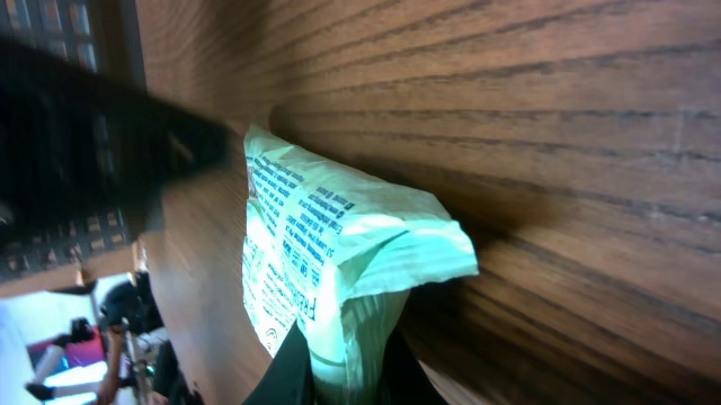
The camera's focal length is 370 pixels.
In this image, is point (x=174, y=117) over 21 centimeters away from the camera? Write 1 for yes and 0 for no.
0
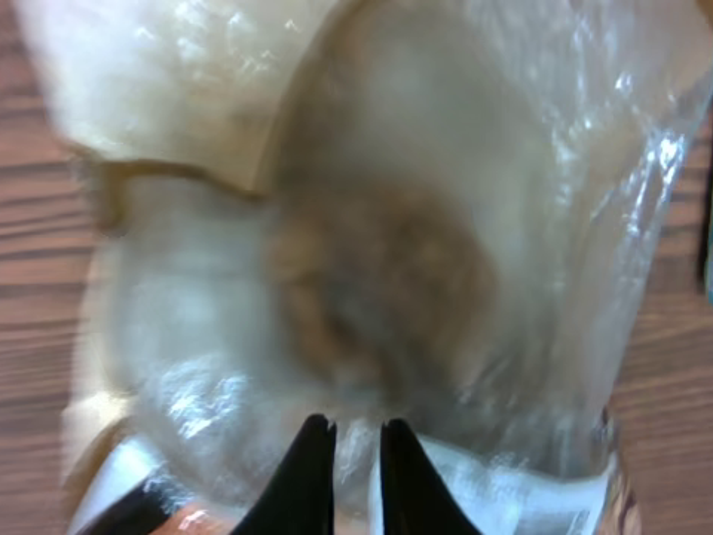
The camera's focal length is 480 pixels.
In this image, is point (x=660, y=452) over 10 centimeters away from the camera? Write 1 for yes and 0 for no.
1
